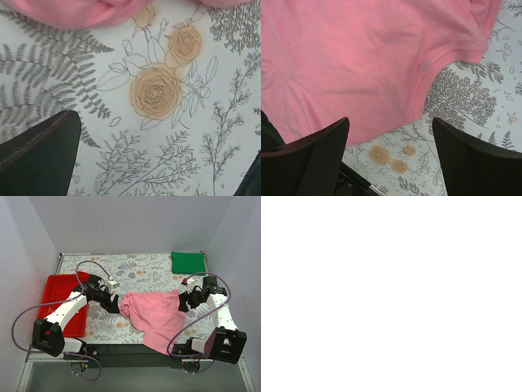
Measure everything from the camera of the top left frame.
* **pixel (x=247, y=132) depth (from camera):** 0.321 m
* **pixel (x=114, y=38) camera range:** 0.264 m
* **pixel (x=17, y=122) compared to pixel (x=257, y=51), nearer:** pixel (x=17, y=122)
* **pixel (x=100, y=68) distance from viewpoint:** 0.265 m
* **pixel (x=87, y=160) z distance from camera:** 0.275 m
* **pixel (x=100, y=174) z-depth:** 0.281 m
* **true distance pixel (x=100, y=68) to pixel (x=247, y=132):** 0.138 m
